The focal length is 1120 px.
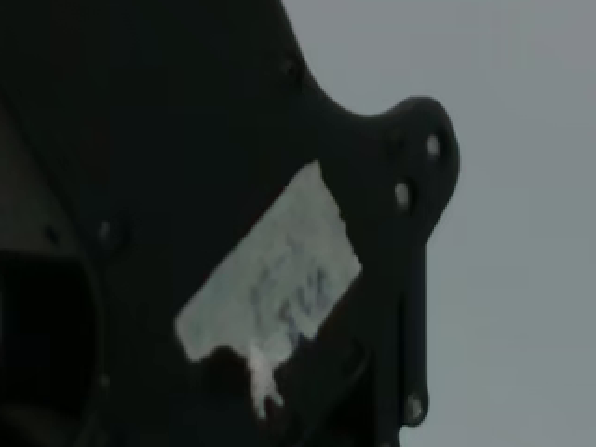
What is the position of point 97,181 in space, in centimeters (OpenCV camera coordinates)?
(-1.7, -0.3, 9.3)

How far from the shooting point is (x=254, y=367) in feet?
0.36

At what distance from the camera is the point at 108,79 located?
0.09 meters

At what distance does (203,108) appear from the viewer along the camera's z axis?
0.327 feet

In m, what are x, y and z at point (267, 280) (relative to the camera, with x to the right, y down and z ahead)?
(-0.003, 0.005, 0.108)

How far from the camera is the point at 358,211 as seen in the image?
0.380ft

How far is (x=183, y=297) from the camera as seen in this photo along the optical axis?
3.96 inches

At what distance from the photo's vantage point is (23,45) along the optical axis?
87mm

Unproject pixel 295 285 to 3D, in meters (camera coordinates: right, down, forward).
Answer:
(0.000, 0.006, 0.111)

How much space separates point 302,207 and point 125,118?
0.075ft

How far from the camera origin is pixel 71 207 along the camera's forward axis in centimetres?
9.1

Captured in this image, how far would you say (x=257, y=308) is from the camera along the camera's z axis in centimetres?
10.8

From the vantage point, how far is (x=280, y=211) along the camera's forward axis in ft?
0.35

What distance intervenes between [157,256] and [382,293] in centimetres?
3.2

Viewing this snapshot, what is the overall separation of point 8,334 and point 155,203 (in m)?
0.02

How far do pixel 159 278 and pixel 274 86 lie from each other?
0.84 inches

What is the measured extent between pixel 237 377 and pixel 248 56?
0.03 metres
